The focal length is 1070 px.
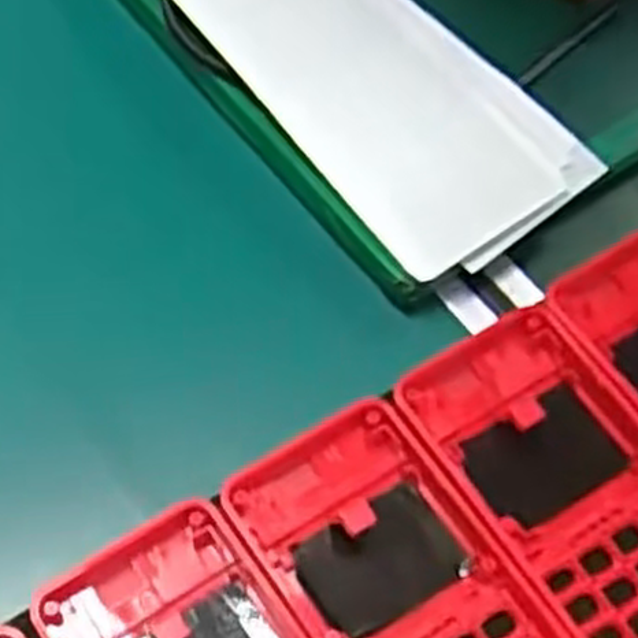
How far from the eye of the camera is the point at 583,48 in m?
0.550

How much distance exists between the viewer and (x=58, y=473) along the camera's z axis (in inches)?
22.83

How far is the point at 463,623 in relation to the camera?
0.310 meters

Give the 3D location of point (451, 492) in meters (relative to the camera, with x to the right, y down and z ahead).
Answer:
(0.039, 0.053, 0.321)

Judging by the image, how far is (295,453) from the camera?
1.071 feet

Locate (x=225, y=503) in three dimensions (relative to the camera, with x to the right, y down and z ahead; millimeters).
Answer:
(-28, 54, 309)

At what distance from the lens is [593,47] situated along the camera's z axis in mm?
553

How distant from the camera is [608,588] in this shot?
0.320 m

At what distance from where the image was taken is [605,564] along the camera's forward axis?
1.063 ft

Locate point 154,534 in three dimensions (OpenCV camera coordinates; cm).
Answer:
(-4.9, 6.4, 30.6)

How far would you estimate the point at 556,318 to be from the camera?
35.1cm

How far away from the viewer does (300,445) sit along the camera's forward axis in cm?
32.5

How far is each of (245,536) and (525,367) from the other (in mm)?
113
